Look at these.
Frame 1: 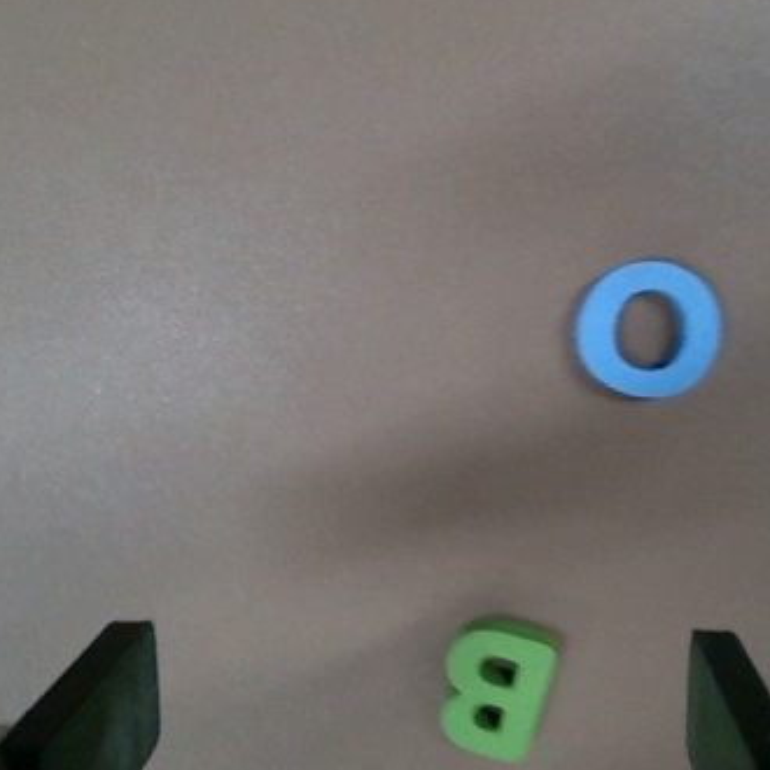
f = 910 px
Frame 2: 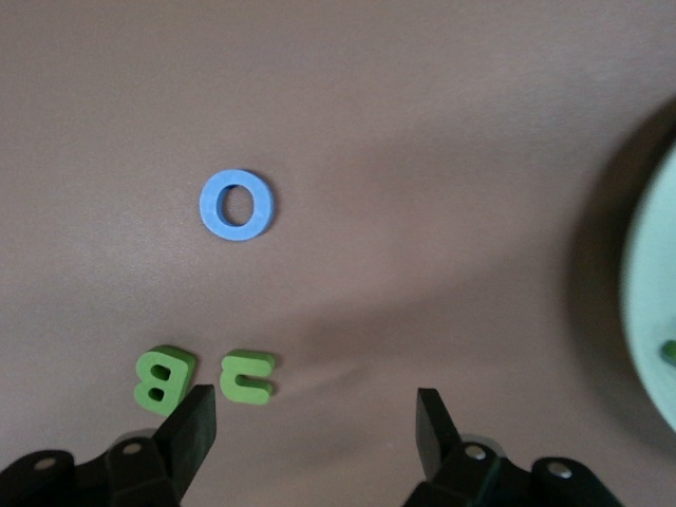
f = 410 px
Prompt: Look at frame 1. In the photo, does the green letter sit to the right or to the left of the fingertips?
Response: right

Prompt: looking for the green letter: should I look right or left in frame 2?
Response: left

